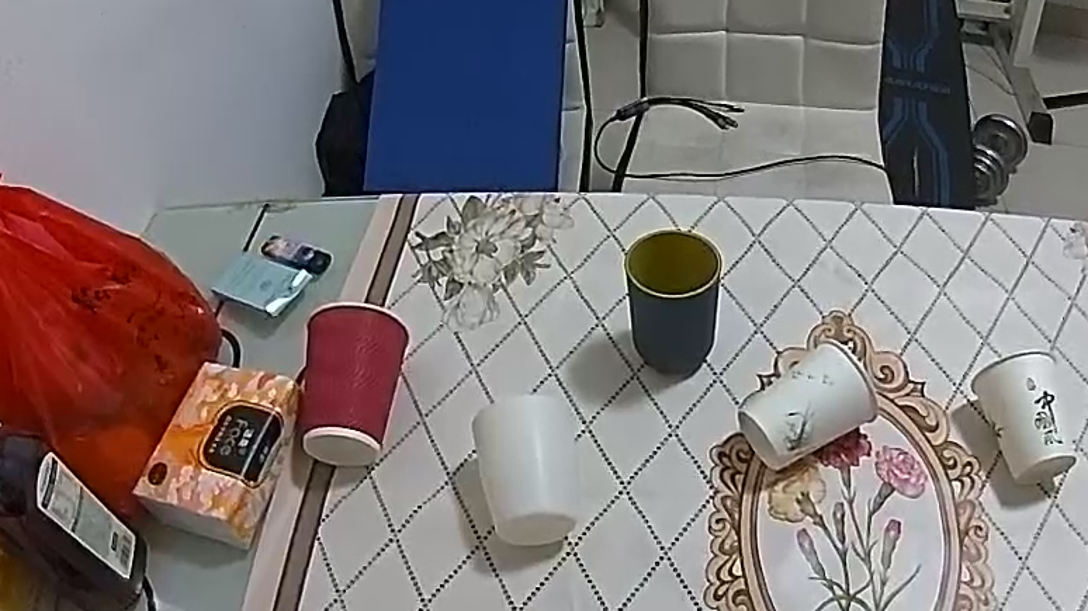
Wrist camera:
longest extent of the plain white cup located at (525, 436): 10.7 centimeters
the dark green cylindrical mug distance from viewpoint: 67.5 centimeters
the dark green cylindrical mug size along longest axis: 11.9 centimeters
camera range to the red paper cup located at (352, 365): 66.7 centimeters
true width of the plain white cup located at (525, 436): 6.9 centimeters
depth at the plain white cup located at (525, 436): 61.4 centimeters
